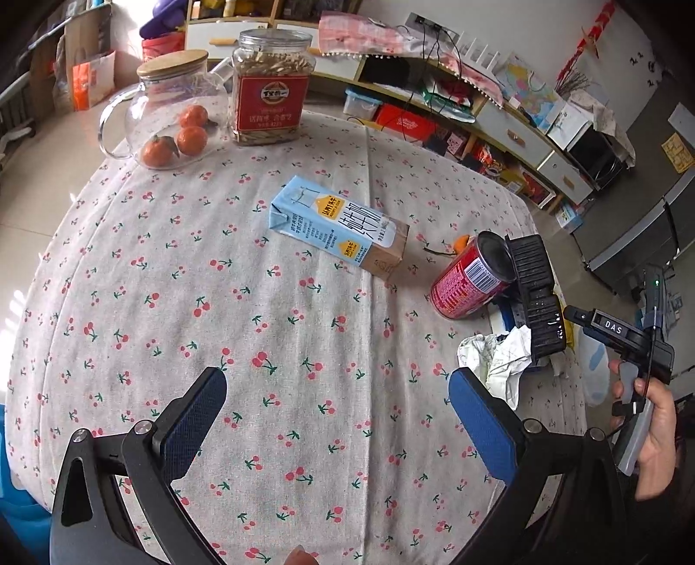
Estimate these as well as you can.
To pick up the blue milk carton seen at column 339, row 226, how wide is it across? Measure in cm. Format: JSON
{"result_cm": 4.9}
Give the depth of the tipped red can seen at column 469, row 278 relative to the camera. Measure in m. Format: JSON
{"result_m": 0.202}
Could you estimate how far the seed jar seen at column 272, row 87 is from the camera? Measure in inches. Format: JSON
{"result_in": 8.8}
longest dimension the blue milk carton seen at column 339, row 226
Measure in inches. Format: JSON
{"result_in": 4.6}
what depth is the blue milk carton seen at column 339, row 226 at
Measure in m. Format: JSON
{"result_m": 0.208}
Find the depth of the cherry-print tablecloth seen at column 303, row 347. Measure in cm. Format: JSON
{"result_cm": 19.6}
